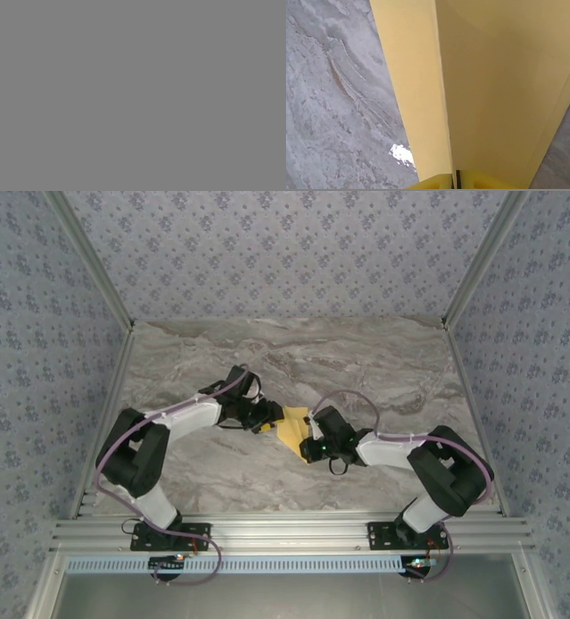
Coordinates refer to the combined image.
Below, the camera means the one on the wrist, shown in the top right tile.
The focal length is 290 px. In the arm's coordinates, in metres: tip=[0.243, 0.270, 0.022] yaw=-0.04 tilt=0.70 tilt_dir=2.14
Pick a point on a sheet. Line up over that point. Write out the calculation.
Sheet: at (511, 11)
Going straight down, the gripper lands at: (466, 180)
Gap right in the image ≈ 0.020 m
Gap up in the image ≈ 0.058 m
Image right, in the arm's axes = (cos(yaw), sin(yaw)) = (cos(-0.04), sin(-0.04)) = (0.999, -0.040)
Image up, in the arm's axes = (-sin(yaw), cos(yaw)) = (0.040, 0.999)
Move = gap right * image right + gap up * image up = 0.020 * (0.999, -0.040) + 0.058 * (0.040, 0.999) = (0.022, 0.057) m
New position = tip + move = (0.243, 0.270) + (0.022, 0.057) = (0.265, 0.327) m
Length of the move = sqrt(0.022^2 + 0.057^2) = 0.061 m
Already lined up (within 0.02 m)? 0.061 >= 0.02, so no
